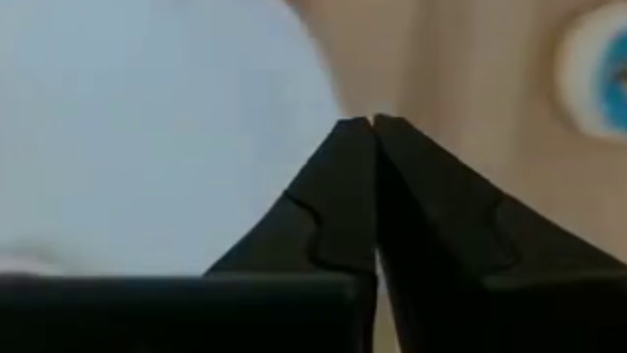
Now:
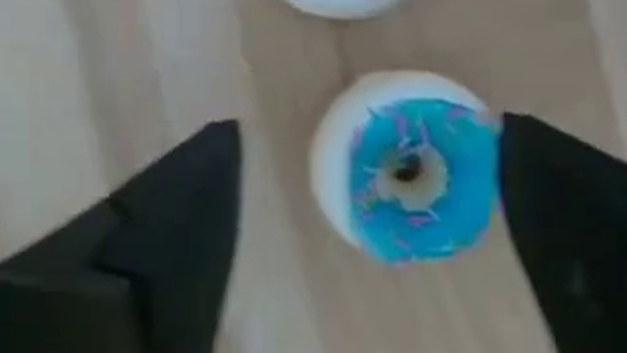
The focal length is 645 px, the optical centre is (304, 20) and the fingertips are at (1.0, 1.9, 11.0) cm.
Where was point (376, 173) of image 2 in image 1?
[615, 67]
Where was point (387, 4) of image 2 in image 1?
out of view
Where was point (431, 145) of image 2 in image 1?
out of view
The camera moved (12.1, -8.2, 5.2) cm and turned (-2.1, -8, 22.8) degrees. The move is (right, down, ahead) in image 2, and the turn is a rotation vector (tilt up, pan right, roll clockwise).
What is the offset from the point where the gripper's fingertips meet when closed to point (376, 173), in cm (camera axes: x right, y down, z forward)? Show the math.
Same point in image 1: (615, 67)
Lens distortion: small
Corrected for the turn = (615, 67) rotated by (2.1, 8, -22.8) degrees = (722, -107)
Parallax in x = 722 − 376 = 346 px
Pixels from centre = 722 − 304 = 418 px
Depth = (focal length × move right − pixels from centre × move ahead) / parallax = (645 × 12.1 − 418 × 5.2) / 346 = (7804.5 − 2173.6) / 346 = 5630.9 / 346 = 16.3 cm
Right of the camera = (x − centre x) × depth / focal length = (376 − 304) × 16.3 / 645 = 1.8 cm
Down from the camera = (y − centre y) × depth / focal length = (173 − 20) × 16.3 / 645 = 3.9 cm
From the fingertips = (right, down, depth) − fingertips = (1.8, 3.9, 16.3) − (1.0, 1.9, 11.0) = (0.8, 2.0, 5.3) cm
Between the fingers? no
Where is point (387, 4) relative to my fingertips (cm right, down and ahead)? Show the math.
Same point in image 1: out of view, so can't triangulate
Depth by eye ≈ 16.3 cm
Right of the camera = (x − centre x) × depth / focal length = (387 − 304) × 16.3 / 645 = 2.1 cm
Down from the camera = (y − centre y) × depth / focal length = (4 − 20) × 16.3 / 645 = -0.4 cm
From the fingertips = (right, down, depth) − fingertips = (2.1, -0.4, 16.3) − (1.0, 1.9, 11.0) = (1.1, -2.3, 5.3) cm
Between the fingers? no
